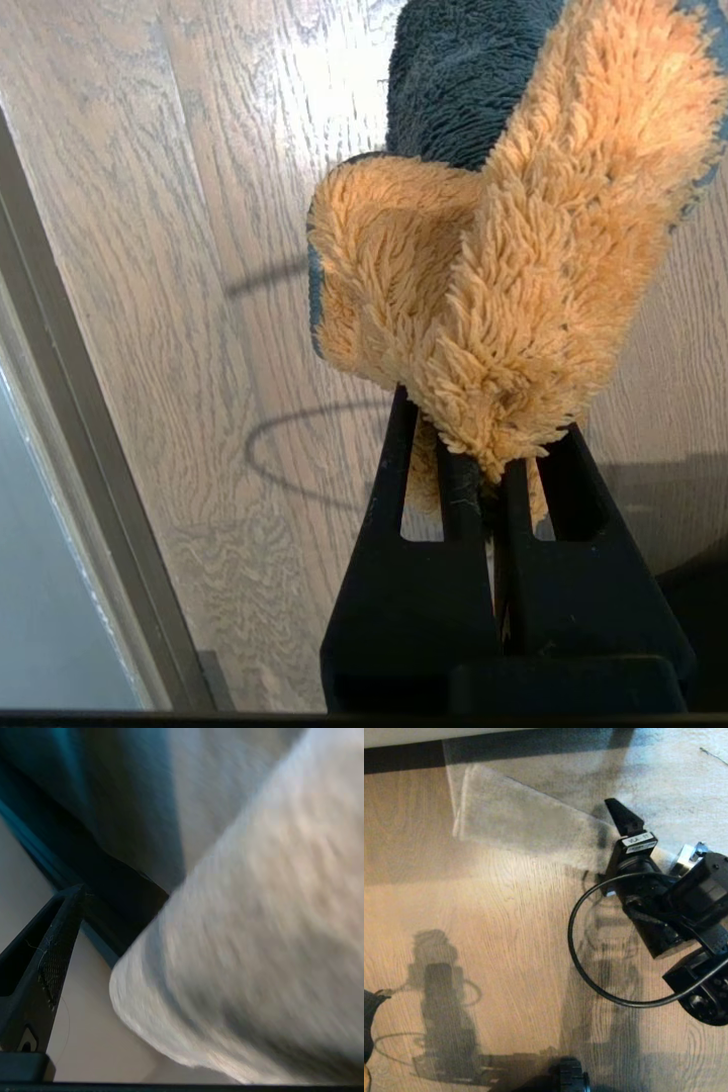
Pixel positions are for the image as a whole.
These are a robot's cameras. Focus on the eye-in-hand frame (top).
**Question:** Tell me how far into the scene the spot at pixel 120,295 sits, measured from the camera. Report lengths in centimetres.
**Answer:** 52.3 centimetres

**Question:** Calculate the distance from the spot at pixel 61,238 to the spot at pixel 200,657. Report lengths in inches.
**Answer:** 17.1 inches

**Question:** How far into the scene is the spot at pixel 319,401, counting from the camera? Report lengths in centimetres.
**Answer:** 54.8 centimetres

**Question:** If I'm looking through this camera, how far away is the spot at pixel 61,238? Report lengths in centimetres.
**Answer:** 50.7 centimetres

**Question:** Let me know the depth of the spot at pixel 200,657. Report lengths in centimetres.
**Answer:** 68.5 centimetres

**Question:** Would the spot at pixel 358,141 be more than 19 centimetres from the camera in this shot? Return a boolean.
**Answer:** True

